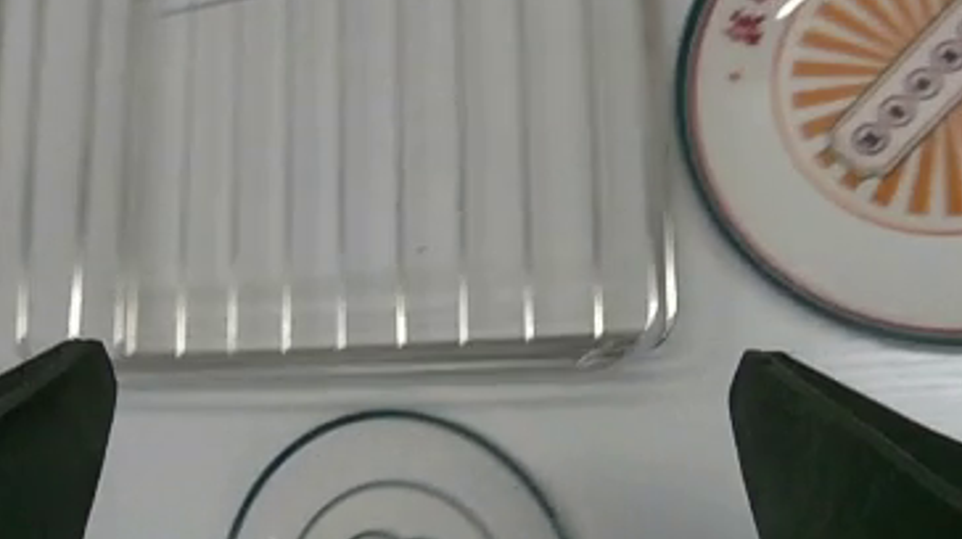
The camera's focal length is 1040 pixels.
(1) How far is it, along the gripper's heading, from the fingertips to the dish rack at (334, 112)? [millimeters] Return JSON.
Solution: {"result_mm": 299}
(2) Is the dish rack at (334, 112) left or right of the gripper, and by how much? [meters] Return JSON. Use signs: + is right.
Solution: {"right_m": -0.042}
